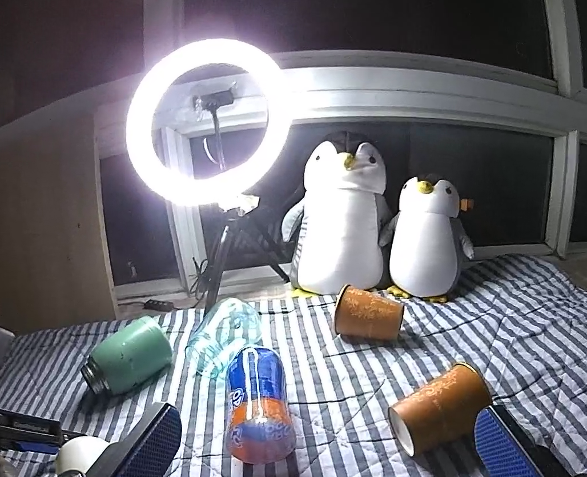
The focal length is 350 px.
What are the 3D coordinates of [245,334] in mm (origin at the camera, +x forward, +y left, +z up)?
(434, 62, -120)

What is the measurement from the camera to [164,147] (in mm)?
607

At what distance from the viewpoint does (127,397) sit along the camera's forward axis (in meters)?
0.387

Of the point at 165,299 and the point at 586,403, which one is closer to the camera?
the point at 586,403

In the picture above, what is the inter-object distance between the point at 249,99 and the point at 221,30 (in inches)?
7.10

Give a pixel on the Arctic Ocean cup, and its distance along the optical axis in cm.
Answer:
(260,408), 28.1 cm

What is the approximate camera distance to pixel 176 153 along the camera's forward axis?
62.7 cm

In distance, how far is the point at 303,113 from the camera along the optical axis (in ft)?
2.020

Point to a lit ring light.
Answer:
(208, 125)

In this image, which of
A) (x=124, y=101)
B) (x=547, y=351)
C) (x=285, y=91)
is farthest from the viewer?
(x=124, y=101)

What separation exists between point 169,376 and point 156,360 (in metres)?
0.028

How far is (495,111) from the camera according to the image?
61.3cm

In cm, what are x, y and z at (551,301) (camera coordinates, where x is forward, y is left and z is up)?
(43.5, -39.7, -8.1)

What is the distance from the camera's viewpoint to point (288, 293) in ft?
2.149

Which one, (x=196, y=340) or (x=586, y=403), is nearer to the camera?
(x=586, y=403)

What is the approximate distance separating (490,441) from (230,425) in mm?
243

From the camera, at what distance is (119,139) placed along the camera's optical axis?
0.604 m

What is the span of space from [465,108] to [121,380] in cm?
74.1

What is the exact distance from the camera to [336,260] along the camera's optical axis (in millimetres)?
594
